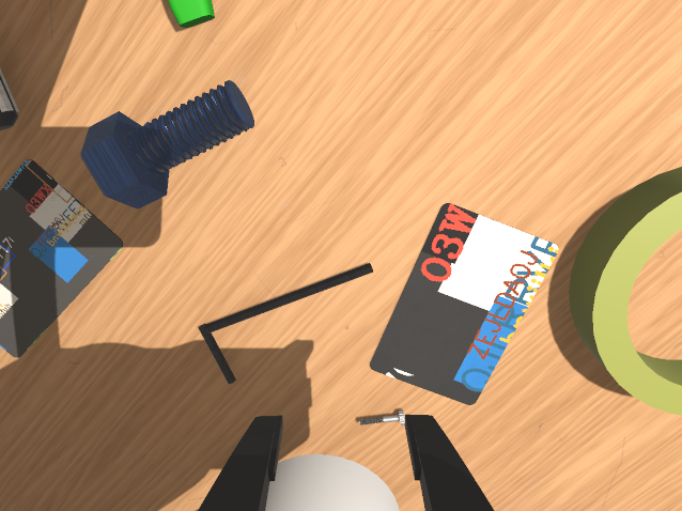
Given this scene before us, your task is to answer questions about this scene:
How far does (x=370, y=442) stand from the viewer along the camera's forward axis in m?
0.253

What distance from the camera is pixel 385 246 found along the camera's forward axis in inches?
8.70

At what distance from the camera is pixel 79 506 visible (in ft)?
0.897

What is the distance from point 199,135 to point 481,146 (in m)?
0.112

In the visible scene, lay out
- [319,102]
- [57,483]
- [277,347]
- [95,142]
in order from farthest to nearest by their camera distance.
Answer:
[57,483]
[277,347]
[319,102]
[95,142]

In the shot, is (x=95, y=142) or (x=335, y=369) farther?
(x=335, y=369)

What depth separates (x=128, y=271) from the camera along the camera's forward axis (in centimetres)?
22.9

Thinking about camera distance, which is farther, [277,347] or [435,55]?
[277,347]

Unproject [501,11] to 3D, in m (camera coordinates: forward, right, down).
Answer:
(0.190, 0.060, -0.092)

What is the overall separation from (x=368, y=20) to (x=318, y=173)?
0.062 m

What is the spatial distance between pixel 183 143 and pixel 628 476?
0.847 ft

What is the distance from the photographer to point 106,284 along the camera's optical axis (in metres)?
0.232

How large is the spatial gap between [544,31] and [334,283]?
13.0cm

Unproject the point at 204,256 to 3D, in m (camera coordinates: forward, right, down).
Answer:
(0.226, -0.061, 0.000)

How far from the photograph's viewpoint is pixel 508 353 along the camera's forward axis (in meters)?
0.235

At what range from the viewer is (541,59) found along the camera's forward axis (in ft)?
0.640

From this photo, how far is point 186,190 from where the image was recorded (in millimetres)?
217
